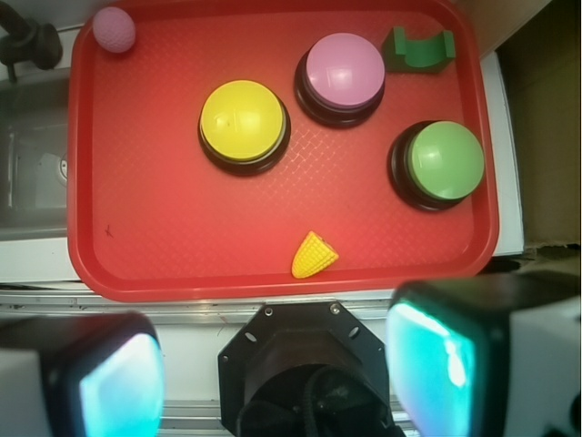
Distance, point column 372, row 67 to the pink-domed button @ column 343, row 70?
[A] 16 mm [B] 27 mm
Answer: B
Distance, point column 25, row 263 to point column 516, row 116?
[A] 1012 mm [B] 534 mm
Answer: B
Distance, point column 36, row 76 to point column 513, row 257?
[A] 539 mm [B] 247 mm [C] 365 mm [D] 167 mm
Answer: A
Distance, point column 171, row 320 to point column 201, row 183?
[A] 132 mm [B] 242 mm
Answer: A
How far off is the pink-domed button @ column 343, row 70 from whoever took this picture?
[A] 858 mm [B] 260 mm [C] 1559 mm [D] 472 mm
Answer: B
Given 700 mm, is point column 513, row 257 nearer the camera than that?
[A] Yes [B] No
Answer: A
how far away is point column 36, row 76 from the camera in this shot
[A] 201 mm [B] 295 mm
Answer: B
How far back from the lens is point column 171, row 320?
[A] 68 mm [B] 279 mm [C] 563 mm [D] 138 mm
Answer: B
